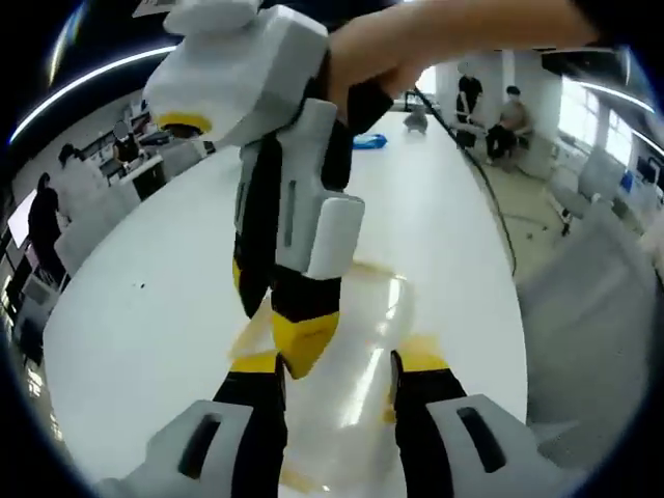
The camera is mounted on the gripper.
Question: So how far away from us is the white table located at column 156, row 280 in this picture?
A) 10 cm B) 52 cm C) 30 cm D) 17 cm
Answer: C) 30 cm

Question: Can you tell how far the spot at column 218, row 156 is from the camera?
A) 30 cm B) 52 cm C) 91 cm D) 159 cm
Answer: C) 91 cm

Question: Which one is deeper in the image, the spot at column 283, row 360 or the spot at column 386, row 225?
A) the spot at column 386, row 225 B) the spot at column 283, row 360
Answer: A) the spot at column 386, row 225

